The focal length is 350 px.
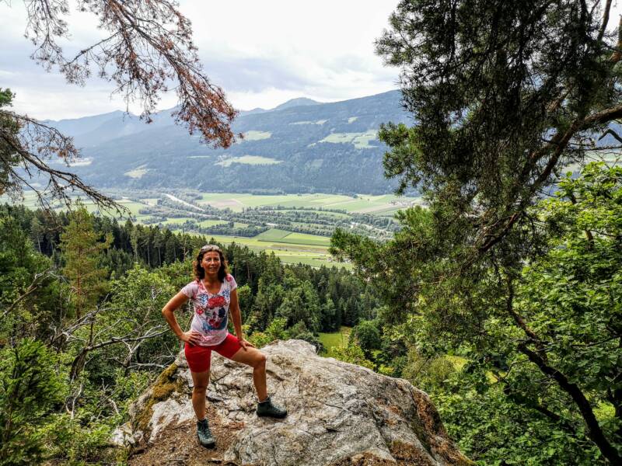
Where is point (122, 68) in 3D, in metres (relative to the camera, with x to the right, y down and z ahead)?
(-2.45, -2.14, 4.50)

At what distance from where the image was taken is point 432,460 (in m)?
4.04

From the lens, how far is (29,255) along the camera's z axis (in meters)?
22.0

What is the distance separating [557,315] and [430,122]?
4.21 metres

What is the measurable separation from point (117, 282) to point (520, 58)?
17.1m

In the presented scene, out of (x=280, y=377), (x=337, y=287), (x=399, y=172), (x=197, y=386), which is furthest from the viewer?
(x=337, y=287)

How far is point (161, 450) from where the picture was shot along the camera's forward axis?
419 centimetres

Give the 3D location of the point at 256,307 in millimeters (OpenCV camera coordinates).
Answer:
(-9255, 12668, 58438)

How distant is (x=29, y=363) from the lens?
9.98 ft

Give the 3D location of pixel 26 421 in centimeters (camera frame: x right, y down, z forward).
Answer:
(-242, 160, 295)

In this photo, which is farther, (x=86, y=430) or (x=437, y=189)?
(x=437, y=189)

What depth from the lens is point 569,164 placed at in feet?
16.8

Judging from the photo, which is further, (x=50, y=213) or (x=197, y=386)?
(x=50, y=213)

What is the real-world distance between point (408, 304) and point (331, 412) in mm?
2718

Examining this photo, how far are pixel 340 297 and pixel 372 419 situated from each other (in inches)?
2895

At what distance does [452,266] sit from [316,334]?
6115cm

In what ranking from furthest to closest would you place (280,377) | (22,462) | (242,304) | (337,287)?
(337,287), (242,304), (280,377), (22,462)

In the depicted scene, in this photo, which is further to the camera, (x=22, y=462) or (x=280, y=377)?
(x=280, y=377)

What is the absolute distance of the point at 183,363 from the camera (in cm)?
564

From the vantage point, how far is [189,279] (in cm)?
2100

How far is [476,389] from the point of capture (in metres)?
7.12

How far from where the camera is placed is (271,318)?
186 ft

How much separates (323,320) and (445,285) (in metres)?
68.1
